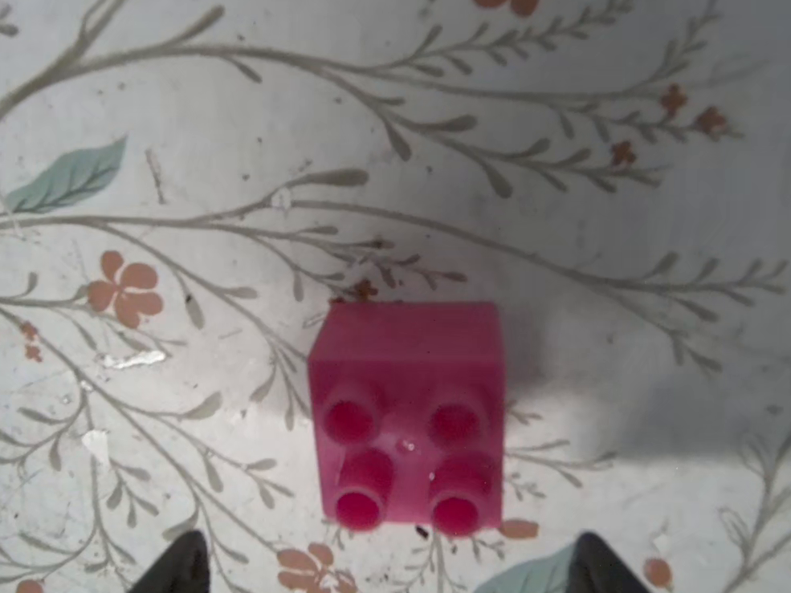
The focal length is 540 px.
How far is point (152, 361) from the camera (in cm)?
11.4
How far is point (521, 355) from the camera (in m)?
0.10
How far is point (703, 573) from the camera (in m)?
0.12
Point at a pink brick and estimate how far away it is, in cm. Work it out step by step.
Pixel: (409, 383)
Edges: (314, 419), (503, 419)
Span in pixels = 503 − 314 = 189 px
True span ≈ 2.9 cm
Depth = focal length × true span / span in pixels = 540 × 2.9 / 189 = 8.3 cm
